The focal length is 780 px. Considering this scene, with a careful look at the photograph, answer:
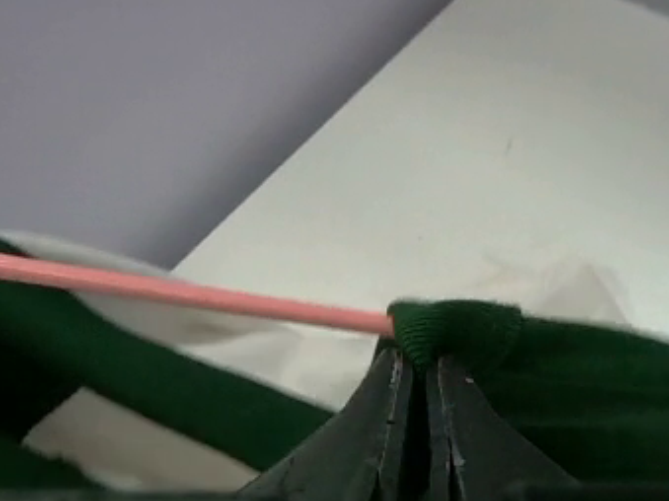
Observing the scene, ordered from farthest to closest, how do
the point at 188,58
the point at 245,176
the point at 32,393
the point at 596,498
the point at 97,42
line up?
the point at 245,176, the point at 188,58, the point at 97,42, the point at 32,393, the point at 596,498

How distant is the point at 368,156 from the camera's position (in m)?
0.757

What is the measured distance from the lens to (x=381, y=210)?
71.4 cm

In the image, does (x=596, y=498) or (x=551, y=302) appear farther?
(x=551, y=302)

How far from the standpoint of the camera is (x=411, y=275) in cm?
66.1

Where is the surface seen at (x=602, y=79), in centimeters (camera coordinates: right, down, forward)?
(24.2, -15.4, 67.9)

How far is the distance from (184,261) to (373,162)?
0.215 metres

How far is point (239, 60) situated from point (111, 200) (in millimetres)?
180

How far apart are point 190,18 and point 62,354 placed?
564 millimetres

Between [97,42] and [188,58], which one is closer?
[97,42]

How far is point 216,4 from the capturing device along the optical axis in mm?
715

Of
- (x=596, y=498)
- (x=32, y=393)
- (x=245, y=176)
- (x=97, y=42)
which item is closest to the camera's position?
(x=596, y=498)

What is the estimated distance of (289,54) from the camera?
2.579 feet

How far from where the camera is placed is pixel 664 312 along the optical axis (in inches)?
21.33

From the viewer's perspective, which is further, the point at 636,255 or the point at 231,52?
the point at 231,52

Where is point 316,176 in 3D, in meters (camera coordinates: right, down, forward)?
(-0.016, -0.073, 0.773)

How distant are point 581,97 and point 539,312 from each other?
0.216 meters

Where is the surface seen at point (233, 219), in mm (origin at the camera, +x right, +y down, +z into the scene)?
(-99, -30, 795)

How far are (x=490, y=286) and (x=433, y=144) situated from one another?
170 millimetres

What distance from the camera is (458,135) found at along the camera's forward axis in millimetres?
718

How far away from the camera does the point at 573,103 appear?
26.74 inches

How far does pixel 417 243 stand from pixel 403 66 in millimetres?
224

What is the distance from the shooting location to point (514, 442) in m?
0.093
